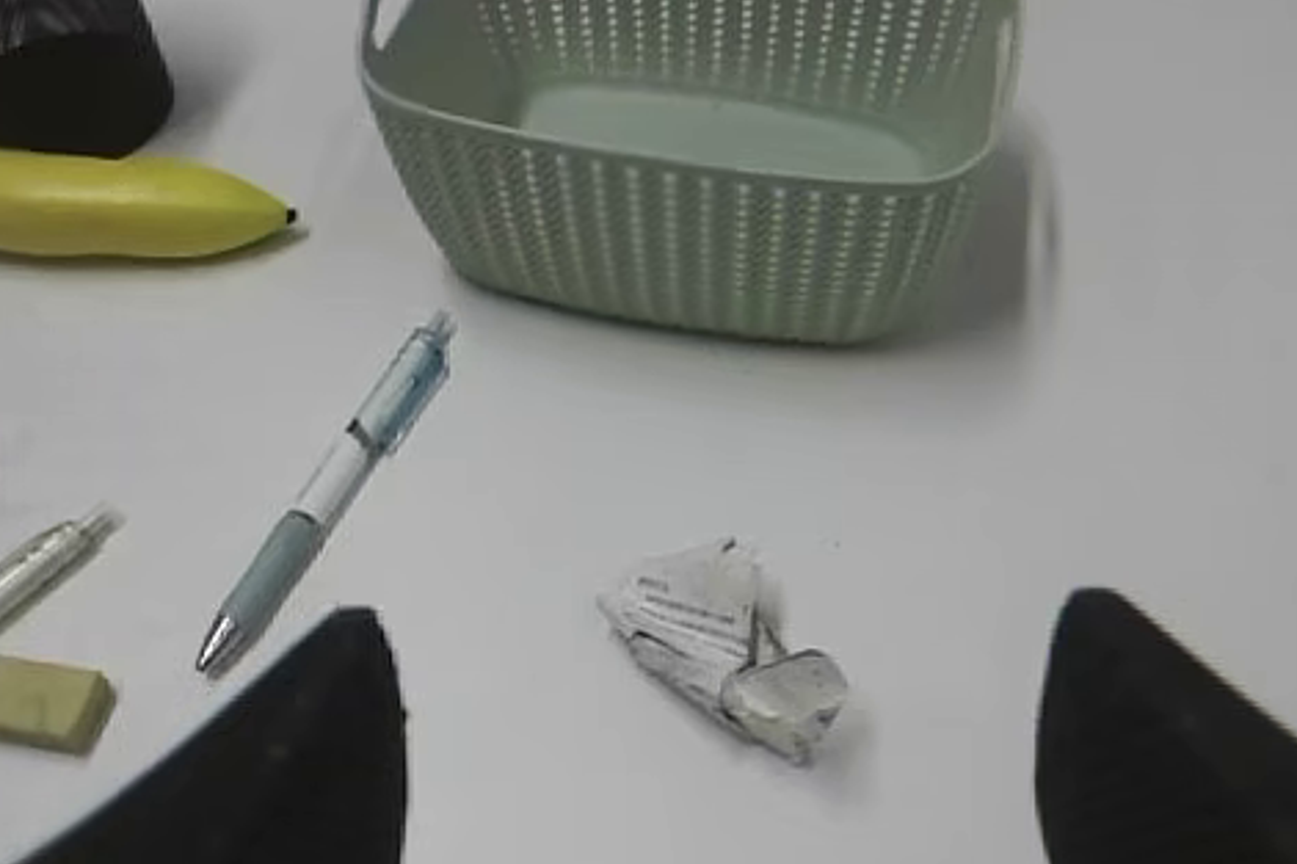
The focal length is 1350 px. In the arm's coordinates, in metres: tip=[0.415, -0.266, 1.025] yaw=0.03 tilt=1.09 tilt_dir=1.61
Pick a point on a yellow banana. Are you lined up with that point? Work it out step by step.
Yellow banana: at (62, 202)
Spot straight below the gripper: below the image
Error right in the image ~ -0.225 m
Error up in the image ~ 0.293 m
Image right, in the arm's axes = (cos(yaw), sin(yaw)) = (cos(0.03), sin(0.03)) = (1.000, 0.030)
Image up, in the arm's axes = (-sin(yaw), cos(yaw)) = (-0.030, 1.000)
Move = error right * image right + error up * image up = -0.225 * (1.000, 0.030) + 0.293 * (-0.030, 1.000) = (-0.234, 0.286) m
Target = tip + move = (0.415, -0.266) + (-0.234, 0.286) = (0.181, 0.020) m
Length of the move = sqrt((-0.234)**2 + 0.286**2) = 0.370 m
Lined up (within 0.02 m)? 0.370 >= 0.02, so no
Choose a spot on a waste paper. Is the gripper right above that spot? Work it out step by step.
Waste paper: at (729, 644)
Spot straight below the gripper: below the image
Error right in the image ~ 0.001 m
Error up in the image ~ 0.130 m
Image right, in the arm's axes = (cos(yaw), sin(yaw)) = (cos(0.03), sin(0.03)) = (1.000, 0.030)
Image up, in the arm's axes = (-sin(yaw), cos(yaw)) = (-0.030, 1.000)
Move = error right * image right + error up * image up = 0.001 * (1.000, 0.030) + 0.130 * (-0.030, 1.000) = (-0.003, 0.130) m
Target = tip + move = (0.415, -0.266) + (-0.003, 0.130) = (0.412, -0.136) m
Length of the move = sqrt((-0.003)**2 + 0.130**2) = 0.130 m
Lined up (within 0.02 m)? 0.130 >= 0.02, so no
